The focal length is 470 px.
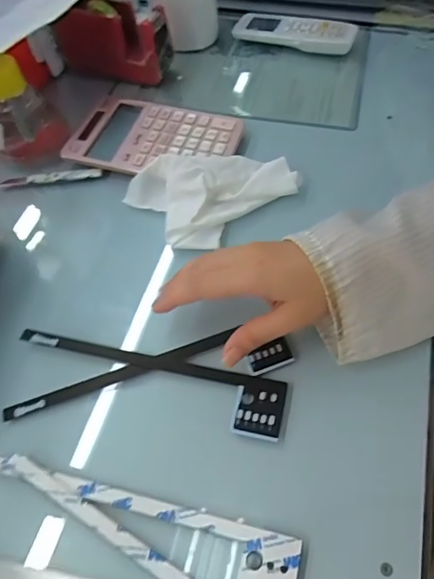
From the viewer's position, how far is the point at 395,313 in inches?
12.93

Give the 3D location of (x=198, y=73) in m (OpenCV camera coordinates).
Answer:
(-0.022, -0.278, 0.588)

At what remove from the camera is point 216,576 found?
303 millimetres

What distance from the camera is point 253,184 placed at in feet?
1.478

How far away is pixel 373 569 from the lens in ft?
0.987

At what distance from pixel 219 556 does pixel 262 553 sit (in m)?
0.028

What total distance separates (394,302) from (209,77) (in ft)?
1.343

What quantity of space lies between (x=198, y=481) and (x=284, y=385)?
92 millimetres

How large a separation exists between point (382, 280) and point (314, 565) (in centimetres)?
18.9

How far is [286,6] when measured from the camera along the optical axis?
64.0 cm

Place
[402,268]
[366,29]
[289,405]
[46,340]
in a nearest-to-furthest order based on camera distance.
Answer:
[402,268], [289,405], [46,340], [366,29]

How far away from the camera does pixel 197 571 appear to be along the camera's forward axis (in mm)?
306

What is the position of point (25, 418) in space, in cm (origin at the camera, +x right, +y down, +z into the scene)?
(-14.1, 9.5, 37.2)

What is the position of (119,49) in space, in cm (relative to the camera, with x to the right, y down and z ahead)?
(-11.3, -28.3, 54.7)

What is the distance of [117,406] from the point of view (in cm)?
36.8

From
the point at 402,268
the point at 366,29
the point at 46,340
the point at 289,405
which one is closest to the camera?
the point at 402,268

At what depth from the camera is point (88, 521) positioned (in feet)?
1.081

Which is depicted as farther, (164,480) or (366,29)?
(366,29)

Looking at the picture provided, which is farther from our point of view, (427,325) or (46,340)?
(46,340)

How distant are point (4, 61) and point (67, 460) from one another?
1.192 ft

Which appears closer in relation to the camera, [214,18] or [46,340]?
[46,340]

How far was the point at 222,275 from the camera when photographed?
334 millimetres

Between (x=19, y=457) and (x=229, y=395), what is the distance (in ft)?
0.504
